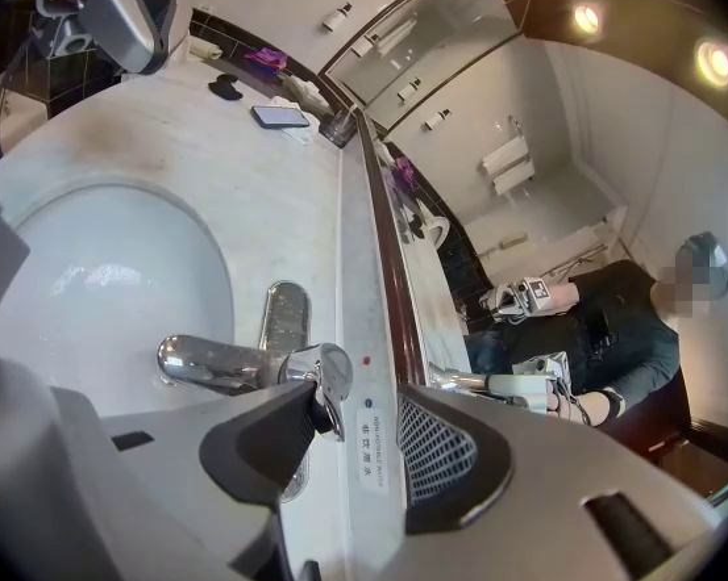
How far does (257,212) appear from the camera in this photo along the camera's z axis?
28.1cm

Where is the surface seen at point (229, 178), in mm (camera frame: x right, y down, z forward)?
(-222, -185, 260)

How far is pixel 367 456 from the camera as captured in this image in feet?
0.644

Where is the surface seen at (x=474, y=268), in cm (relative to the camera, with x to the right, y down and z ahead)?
(94.3, -17.7, 156.9)

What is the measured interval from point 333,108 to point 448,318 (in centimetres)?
99.9

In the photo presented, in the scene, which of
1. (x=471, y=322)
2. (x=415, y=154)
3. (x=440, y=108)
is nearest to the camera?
(x=440, y=108)

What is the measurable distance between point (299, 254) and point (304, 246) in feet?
0.074

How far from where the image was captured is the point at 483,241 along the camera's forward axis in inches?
59.94

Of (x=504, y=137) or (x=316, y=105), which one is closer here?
(x=316, y=105)

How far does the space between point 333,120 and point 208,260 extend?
75.0 cm

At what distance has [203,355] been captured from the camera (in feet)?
0.337

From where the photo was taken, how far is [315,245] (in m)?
0.348

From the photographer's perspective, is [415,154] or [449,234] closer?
[415,154]

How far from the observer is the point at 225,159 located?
262 mm

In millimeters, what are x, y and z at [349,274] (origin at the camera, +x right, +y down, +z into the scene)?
(-25, -28, 339)

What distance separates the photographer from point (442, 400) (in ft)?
0.261

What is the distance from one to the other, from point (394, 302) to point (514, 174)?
1619 millimetres

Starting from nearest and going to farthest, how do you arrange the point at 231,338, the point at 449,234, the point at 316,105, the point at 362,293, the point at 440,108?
the point at 231,338, the point at 362,293, the point at 316,105, the point at 440,108, the point at 449,234

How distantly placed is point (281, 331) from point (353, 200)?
325mm

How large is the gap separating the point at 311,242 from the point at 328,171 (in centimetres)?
28.6

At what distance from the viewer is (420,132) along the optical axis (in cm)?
99.2

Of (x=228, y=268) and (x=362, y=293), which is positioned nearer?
(x=228, y=268)

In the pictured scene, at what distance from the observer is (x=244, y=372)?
129mm
